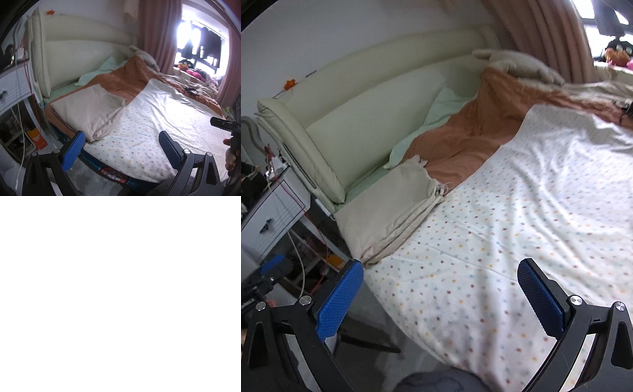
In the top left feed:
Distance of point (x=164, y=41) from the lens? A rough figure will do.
1253 millimeters
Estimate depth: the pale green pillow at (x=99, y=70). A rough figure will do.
915 millimeters
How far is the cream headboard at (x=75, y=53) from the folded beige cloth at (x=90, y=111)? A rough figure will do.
575 millimeters
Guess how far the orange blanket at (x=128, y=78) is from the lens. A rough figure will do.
944 millimeters
